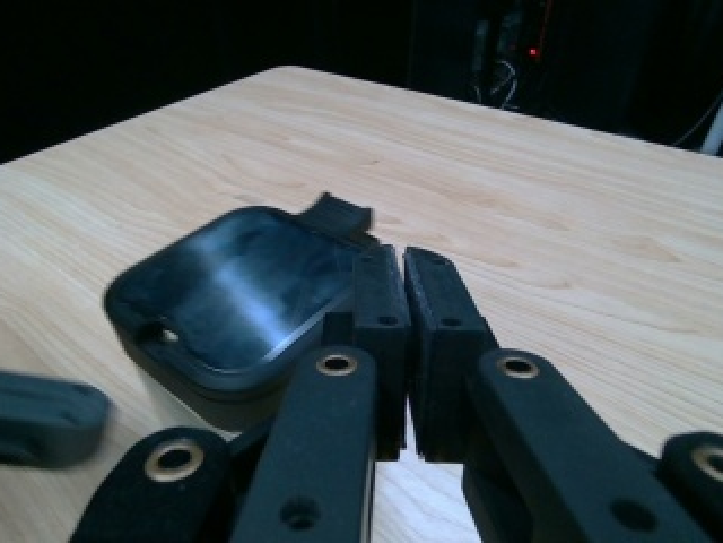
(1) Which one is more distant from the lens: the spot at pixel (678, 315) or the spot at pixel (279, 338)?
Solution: the spot at pixel (678, 315)
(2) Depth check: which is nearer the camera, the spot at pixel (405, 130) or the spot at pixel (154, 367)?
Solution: the spot at pixel (154, 367)
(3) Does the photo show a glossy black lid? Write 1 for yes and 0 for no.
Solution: 1
